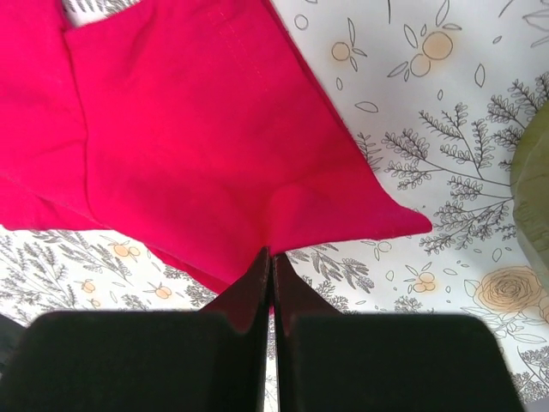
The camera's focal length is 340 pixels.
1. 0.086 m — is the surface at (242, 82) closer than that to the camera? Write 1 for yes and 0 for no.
0
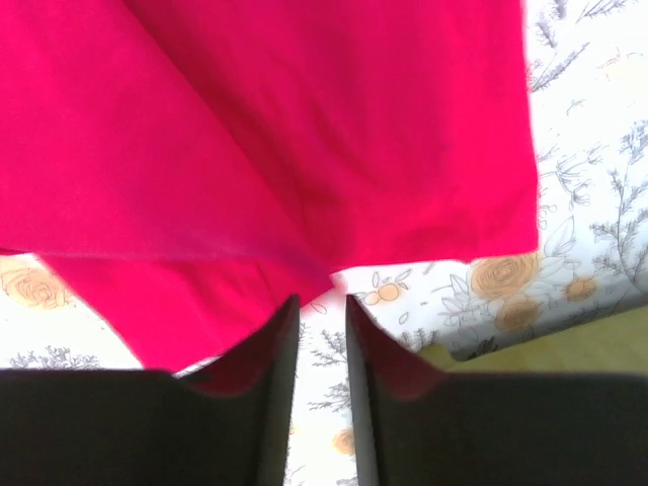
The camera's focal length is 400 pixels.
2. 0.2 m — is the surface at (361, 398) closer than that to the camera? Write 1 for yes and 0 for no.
1
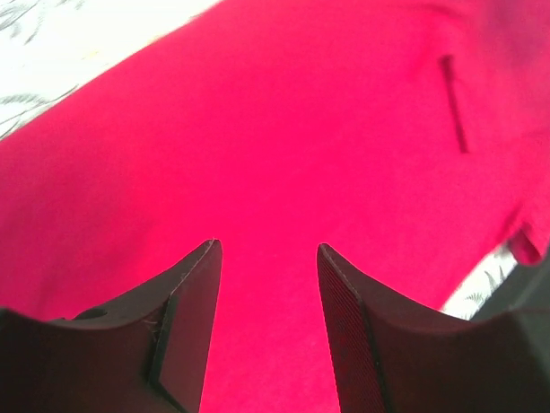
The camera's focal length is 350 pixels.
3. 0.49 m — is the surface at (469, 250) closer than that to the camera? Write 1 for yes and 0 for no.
1
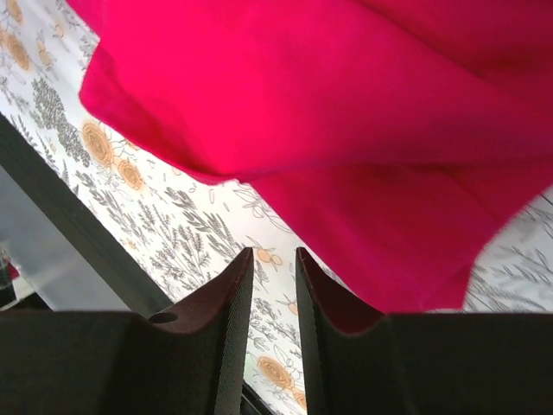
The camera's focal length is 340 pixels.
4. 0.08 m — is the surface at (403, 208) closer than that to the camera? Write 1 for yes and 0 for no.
0
